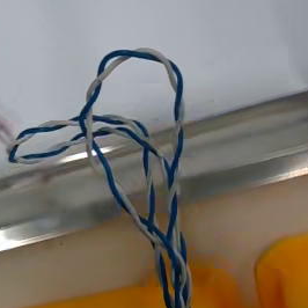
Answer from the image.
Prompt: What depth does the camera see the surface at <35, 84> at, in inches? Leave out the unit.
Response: 8.2

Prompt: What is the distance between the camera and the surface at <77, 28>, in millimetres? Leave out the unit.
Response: 195

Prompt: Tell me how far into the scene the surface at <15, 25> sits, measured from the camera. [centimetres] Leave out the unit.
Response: 19.7

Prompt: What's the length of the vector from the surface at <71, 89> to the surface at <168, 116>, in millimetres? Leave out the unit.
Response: 45

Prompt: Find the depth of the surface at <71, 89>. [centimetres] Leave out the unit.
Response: 20.7

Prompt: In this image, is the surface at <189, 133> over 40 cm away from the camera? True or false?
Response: False.

